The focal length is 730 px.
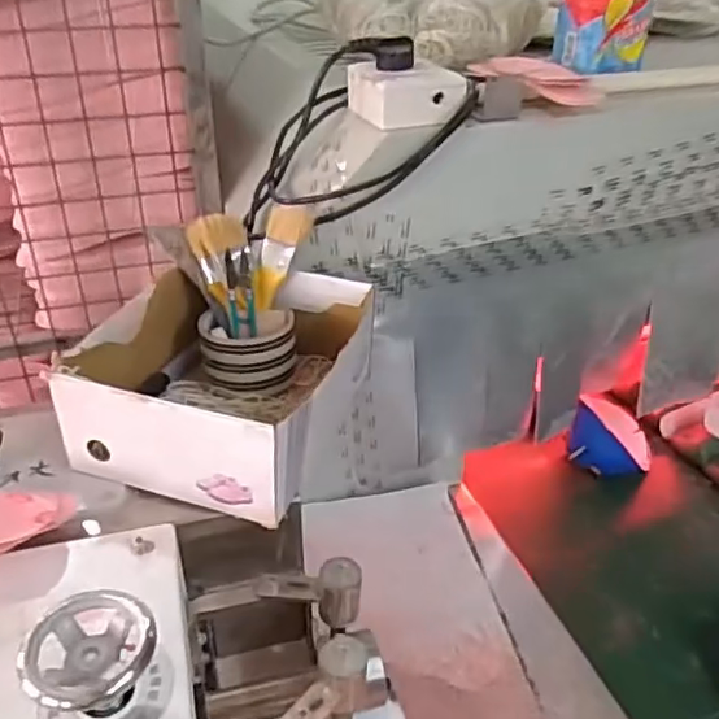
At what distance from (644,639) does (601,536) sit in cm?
14.8

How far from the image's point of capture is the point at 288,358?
0.650m

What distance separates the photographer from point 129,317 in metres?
0.605

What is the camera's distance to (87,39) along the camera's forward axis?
27.77 inches

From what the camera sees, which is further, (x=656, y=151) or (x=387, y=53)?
(x=656, y=151)

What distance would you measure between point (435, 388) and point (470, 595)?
0.227 m

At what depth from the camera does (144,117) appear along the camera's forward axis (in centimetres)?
75.8

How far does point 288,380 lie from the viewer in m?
0.656

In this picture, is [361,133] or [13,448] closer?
[13,448]

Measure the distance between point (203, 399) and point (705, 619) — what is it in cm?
61.1

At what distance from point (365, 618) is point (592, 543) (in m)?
0.327

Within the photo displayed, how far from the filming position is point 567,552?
0.878 meters

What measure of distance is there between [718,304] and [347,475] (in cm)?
51.3

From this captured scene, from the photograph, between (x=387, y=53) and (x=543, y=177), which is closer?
(x=387, y=53)

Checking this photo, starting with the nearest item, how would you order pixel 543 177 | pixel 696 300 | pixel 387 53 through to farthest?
pixel 387 53
pixel 543 177
pixel 696 300

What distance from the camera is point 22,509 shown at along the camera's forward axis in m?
0.487

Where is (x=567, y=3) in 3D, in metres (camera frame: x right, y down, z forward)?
(0.224, -0.383, 0.784)

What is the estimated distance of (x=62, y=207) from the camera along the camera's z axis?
0.776 m

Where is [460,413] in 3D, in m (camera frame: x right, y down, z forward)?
(0.120, 0.064, 0.870)

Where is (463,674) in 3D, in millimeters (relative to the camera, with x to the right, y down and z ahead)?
(100, 300, 695)

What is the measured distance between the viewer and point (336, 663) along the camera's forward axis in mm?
457

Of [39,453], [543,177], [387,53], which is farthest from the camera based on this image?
[543,177]

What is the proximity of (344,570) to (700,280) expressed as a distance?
2.029ft
